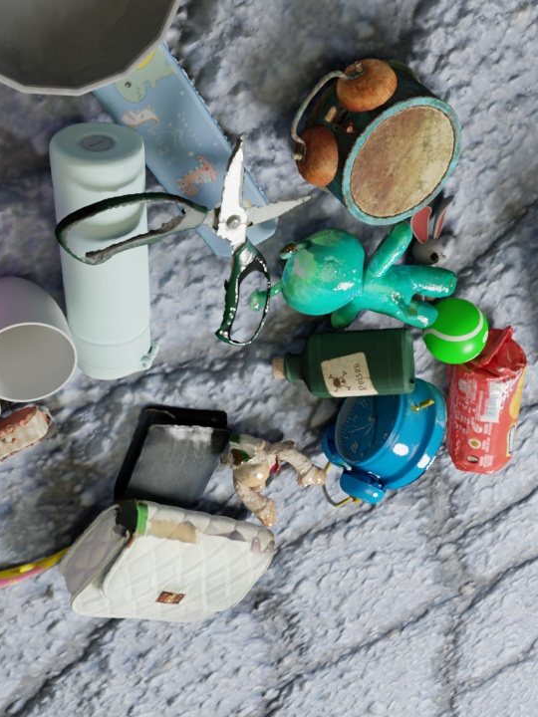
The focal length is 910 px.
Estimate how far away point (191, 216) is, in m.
0.684
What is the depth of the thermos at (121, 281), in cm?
70.2
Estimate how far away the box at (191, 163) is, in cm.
70.0
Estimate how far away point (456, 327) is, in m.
0.876
